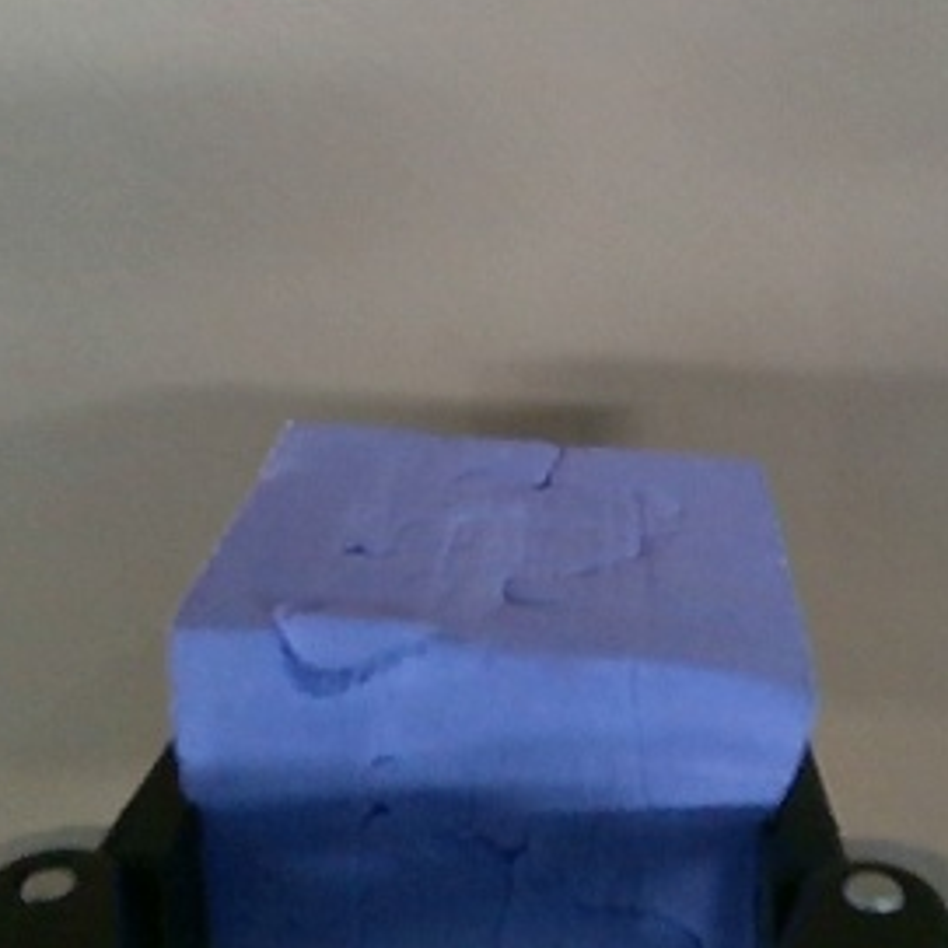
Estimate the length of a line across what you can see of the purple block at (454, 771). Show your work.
Physical size ≈ 5.8 cm
Opposite edges: (183, 771), (792, 771)
Apparent size = 792 - 183 = 609 px
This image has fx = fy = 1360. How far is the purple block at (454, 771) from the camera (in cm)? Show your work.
Distance from the camera = focal length × physical size / apparent size = 1360 × 5.8 / 609 = 13.0 cm
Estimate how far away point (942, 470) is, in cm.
22.7
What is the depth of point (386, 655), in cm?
12.5
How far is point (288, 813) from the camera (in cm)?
12.8
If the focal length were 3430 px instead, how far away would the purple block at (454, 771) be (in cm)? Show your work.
Distance from the camera = focal length × physical size / apparent size = 3430 × 5.8 / 609 = 32.7 cm
